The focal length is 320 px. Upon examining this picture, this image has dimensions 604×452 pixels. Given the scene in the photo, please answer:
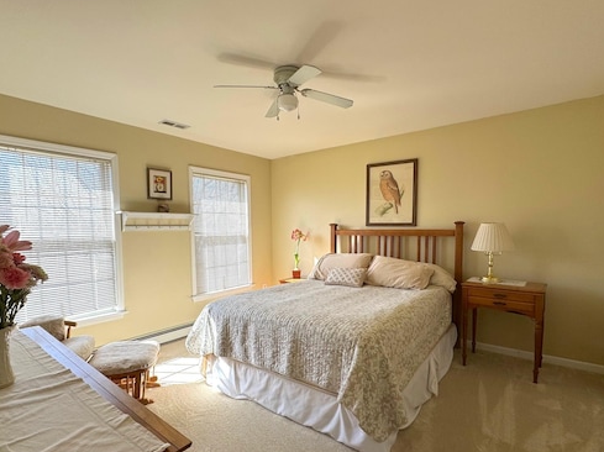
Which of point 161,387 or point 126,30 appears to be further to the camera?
point 161,387

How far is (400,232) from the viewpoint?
3779 millimetres

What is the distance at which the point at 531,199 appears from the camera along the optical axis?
3.10 metres

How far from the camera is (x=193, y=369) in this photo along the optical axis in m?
2.92

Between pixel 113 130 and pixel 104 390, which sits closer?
pixel 104 390

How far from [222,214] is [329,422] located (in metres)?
3.06

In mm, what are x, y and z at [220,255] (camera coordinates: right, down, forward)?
(-1122, 412, 4353)

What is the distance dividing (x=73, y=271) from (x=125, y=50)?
2.10 m

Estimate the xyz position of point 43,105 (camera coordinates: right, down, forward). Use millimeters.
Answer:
(-2260, -1042, 2828)

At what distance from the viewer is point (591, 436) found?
1.96 meters

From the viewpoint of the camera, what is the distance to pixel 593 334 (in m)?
2.82

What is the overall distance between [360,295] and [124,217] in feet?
8.19

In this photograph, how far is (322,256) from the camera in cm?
411

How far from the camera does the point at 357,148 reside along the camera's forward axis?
419 centimetres

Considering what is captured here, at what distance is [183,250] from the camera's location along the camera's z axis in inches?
152

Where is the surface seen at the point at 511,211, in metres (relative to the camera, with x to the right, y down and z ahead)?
(2.04, -0.13, 3.19)

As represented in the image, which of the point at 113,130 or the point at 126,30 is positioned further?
the point at 113,130

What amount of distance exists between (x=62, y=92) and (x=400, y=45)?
257 cm

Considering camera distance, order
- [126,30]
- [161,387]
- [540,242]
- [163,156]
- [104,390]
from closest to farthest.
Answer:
[104,390]
[126,30]
[161,387]
[540,242]
[163,156]

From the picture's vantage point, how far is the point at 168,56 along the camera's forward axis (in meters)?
2.10

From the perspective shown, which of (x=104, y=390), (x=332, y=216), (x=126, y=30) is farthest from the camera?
(x=332, y=216)

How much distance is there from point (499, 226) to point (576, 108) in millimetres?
1206

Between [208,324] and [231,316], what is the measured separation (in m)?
0.34
